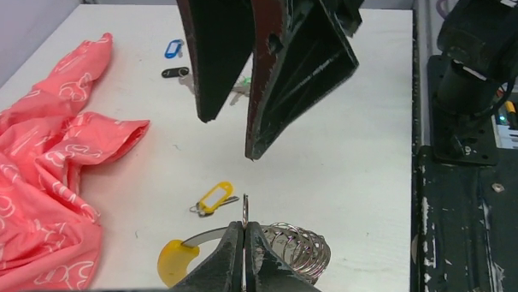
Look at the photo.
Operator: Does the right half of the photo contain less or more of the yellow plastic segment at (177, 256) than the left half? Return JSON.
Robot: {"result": "less"}
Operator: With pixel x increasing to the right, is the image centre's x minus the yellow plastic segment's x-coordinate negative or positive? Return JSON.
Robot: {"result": "positive"}
